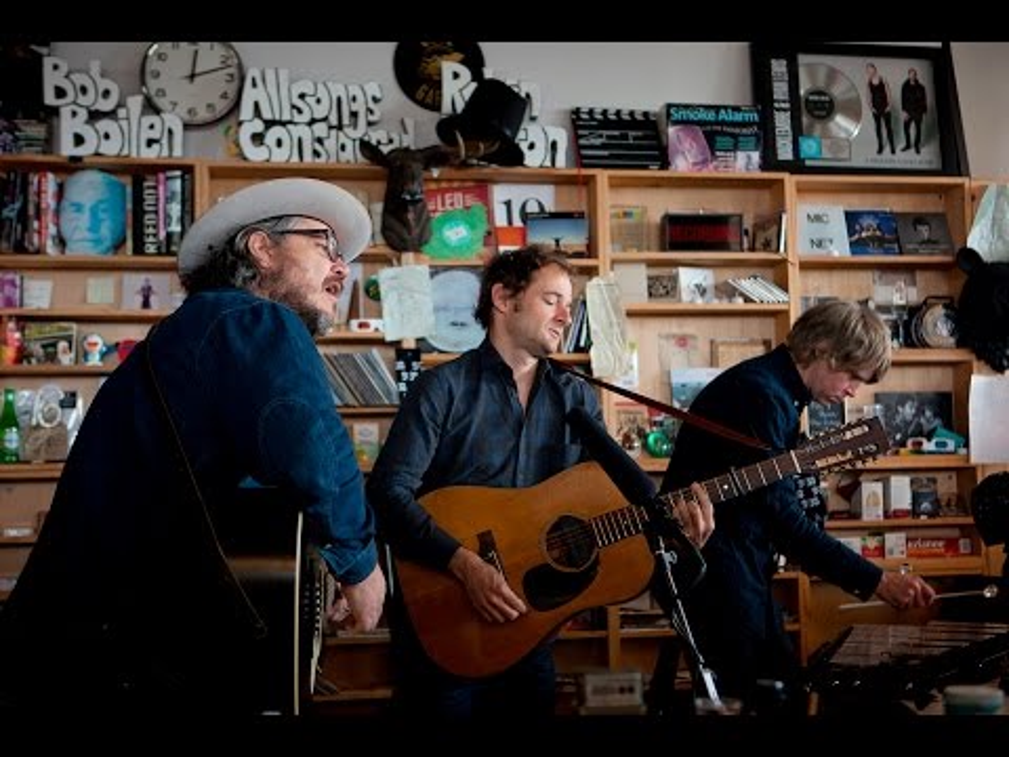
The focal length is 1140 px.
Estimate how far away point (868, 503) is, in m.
5.230
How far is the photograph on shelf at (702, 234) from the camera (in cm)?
517.2
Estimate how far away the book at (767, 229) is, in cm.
525.0
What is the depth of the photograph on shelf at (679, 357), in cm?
528.9
